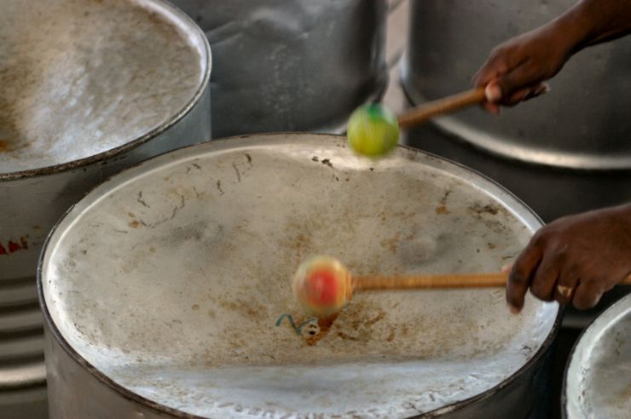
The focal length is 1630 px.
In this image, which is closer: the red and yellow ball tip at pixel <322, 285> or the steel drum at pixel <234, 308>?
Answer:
red and yellow ball tip
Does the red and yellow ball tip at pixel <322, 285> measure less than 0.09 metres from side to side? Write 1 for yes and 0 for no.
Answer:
1
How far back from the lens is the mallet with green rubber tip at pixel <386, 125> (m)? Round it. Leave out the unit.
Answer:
1.8
